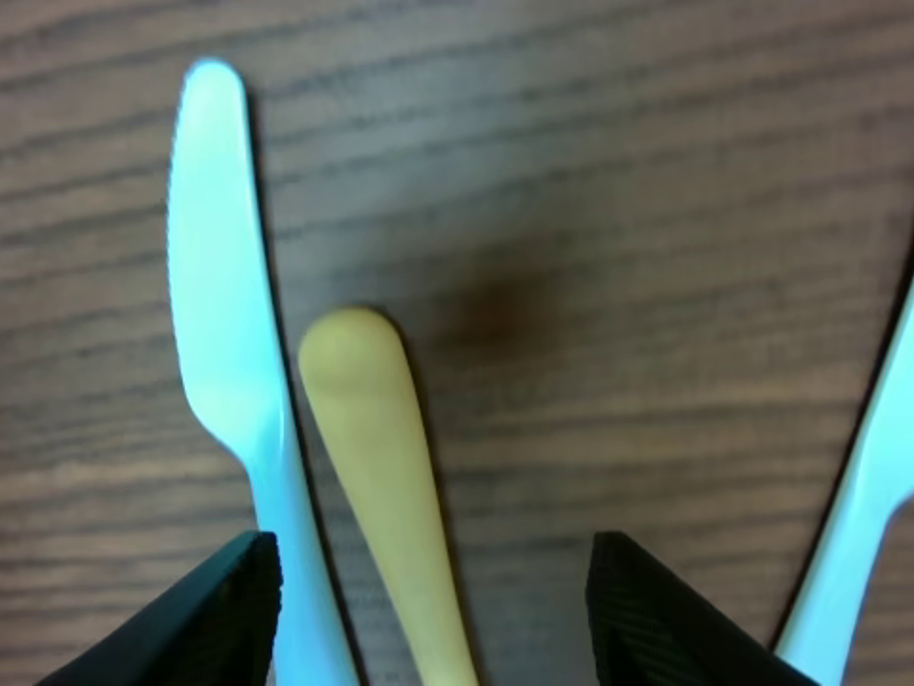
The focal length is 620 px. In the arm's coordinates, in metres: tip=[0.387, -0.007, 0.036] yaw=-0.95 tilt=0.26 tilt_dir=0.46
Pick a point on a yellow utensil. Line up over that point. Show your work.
Yellow utensil: at (355, 361)
Where the gripper would land: (414, 463)
Error right in the image ≈ -0.013 m
Error up in the image ≈ 0.023 m
Image right, in the arm's axes = (cos(yaw), sin(yaw)) = (cos(-0.95), sin(-0.95)) = (0.582, -0.813)
Image up, in the arm's axes = (-sin(yaw), cos(yaw)) = (0.813, 0.582)
Move = error right × image right + error up × image up = -0.013 × (0.582, -0.813) + 0.023 × (0.813, 0.582) = (0.011, 0.024) m
New position = tip + move = (0.387, -0.007) + (0.011, 0.024) = (0.398, 0.017) m
Distance to move = √(0.011² + 0.024²) = 0.026 m
Lined up already (within 0.02 m)? 0.026 ≥ 0.02, so no
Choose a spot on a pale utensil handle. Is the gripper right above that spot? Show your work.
Pale utensil handle: at (311, 656)
Where the gripper would land: (414, 463)
Error right in the image ≈ -0.025 m
Error up in the image ≈ -0.049 m
Image right, in the arm's axes = (cos(yaw), sin(yaw)) = (cos(-0.95), sin(-0.95)) = (0.582, -0.813)
Image up, in the arm's axes = (-sin(yaw), cos(yaw)) = (0.813, 0.582)
Move = error right × image right + error up × image up = -0.025 × (0.582, -0.813) + (-0.049) × (0.813, 0.582) = (-0.054, -0.008) m
New position = tip + move = (0.387, -0.007) + (-0.054, -0.008) = (0.333, -0.015) m
Distance to move = √((-0.054)² + (-0.008)²) = 0.055 m
Lined up (within 0.02 m)? 0.055 ≥ 0.02, so no
